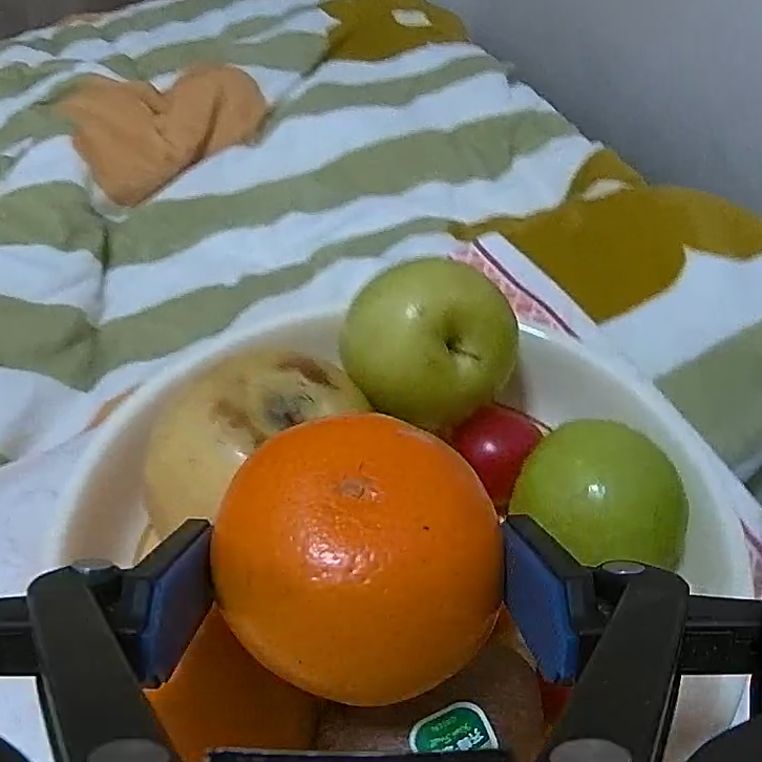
Prompt: what's the real distance the larger round orange seen at (x=355, y=532) to the bowl seen at (x=558, y=380)
Round it. Reply in plain English.
Response: 15 centimeters or so.

Prompt: Could you tell me the width of the larger round orange seen at (x=355, y=532)? Round it. Reply in plain English.
Response: Looks like 5 centimeters.

Prompt: The bowl seen at (x=558, y=380) vs the larger round orange seen at (x=355, y=532), which is nearer the lens? Reply in plain English.
Response: That's the larger round orange.

